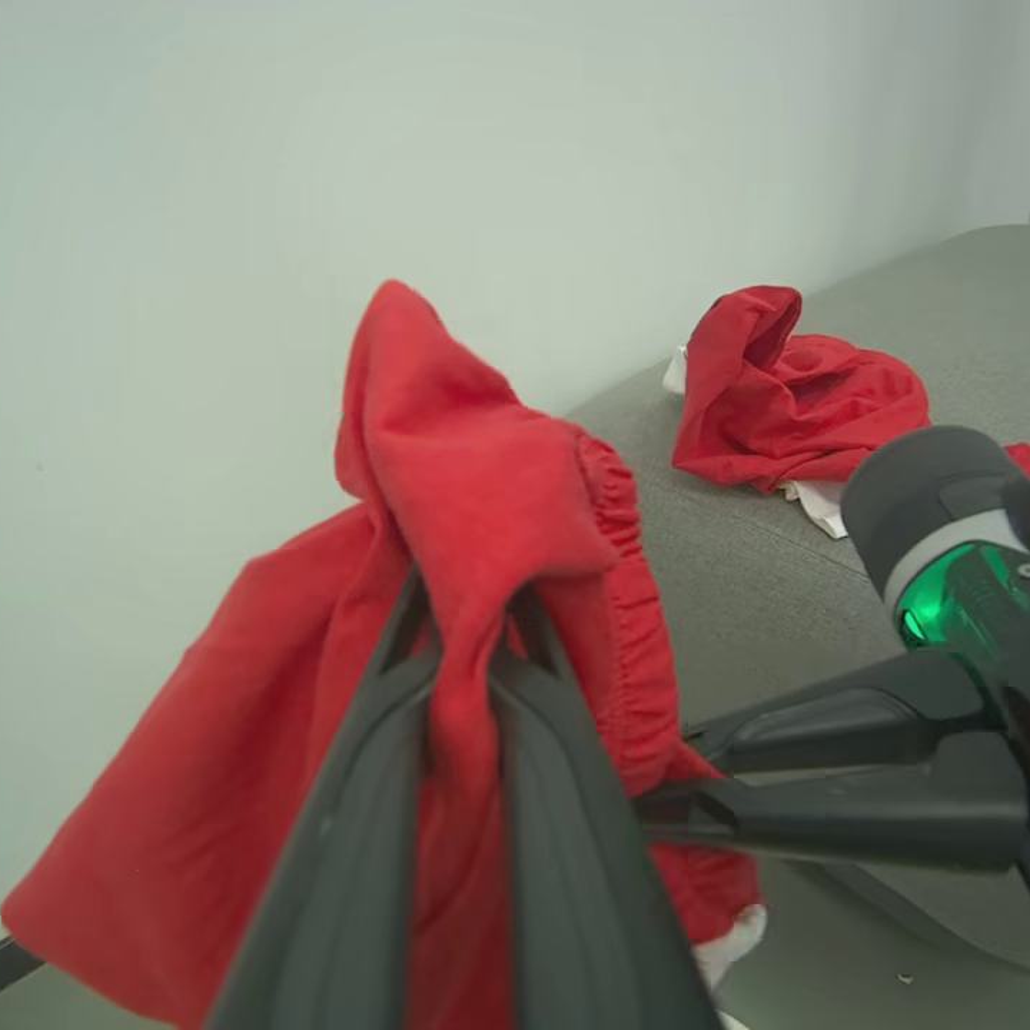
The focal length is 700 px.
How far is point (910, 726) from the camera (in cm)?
14.6
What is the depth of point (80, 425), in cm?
45.4
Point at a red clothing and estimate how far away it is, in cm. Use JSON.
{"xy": [798, 402], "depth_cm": 50.1}
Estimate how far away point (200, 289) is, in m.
0.469
